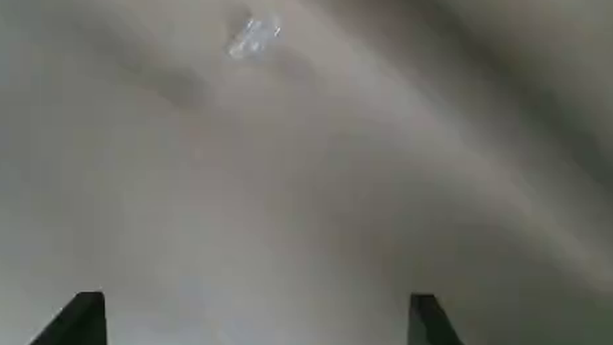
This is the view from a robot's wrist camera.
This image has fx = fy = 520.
sideways move to the vial at x=256, y=36 = left: 0.028 metres
axial distance tip to the vial at x=256, y=36 = 0.365 metres
